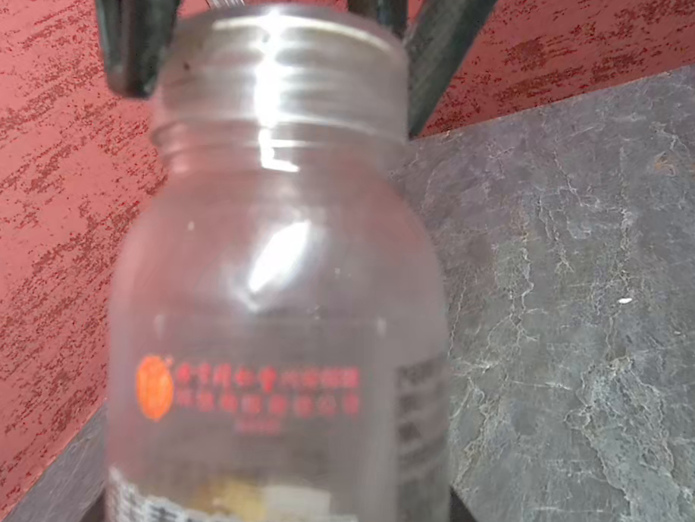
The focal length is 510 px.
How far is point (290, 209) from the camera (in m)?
0.063
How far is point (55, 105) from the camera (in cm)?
54.6
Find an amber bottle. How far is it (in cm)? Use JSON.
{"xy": [277, 309], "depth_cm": 5.9}
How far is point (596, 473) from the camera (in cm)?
22.1
